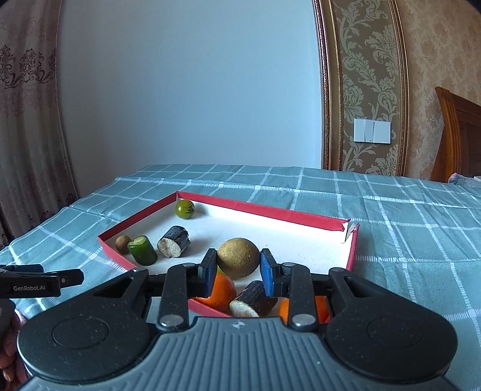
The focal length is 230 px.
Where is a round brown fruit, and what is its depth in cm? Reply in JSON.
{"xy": [238, 257], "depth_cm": 12.7}
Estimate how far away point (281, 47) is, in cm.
69.7
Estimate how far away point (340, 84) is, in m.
0.680
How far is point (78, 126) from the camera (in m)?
0.881
